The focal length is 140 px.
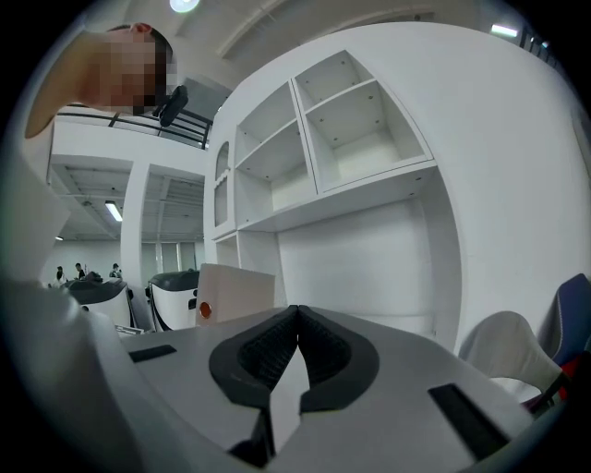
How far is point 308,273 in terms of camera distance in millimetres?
660

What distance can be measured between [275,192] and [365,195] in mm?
556

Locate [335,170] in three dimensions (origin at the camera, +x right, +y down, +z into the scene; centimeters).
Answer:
(14.8, -26.2, 50.8)

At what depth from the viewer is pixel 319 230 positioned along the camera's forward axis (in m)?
0.63

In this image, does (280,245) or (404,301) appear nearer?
(404,301)

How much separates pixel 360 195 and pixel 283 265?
1.799ft

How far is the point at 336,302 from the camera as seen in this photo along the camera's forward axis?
569 millimetres

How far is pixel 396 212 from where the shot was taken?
1.441ft

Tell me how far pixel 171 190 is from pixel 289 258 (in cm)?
283.1

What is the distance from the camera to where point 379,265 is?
475mm

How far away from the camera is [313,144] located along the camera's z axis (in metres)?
0.37

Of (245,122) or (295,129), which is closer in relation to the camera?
(295,129)

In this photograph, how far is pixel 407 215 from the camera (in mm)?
416

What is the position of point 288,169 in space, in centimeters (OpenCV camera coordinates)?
(-5.2, -36.7, 71.3)

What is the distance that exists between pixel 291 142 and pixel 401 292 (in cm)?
72.6

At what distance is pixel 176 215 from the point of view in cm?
304.5

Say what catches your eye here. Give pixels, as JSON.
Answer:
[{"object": "beige box", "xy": [235, 294]}]

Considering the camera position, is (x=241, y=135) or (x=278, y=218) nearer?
(x=278, y=218)
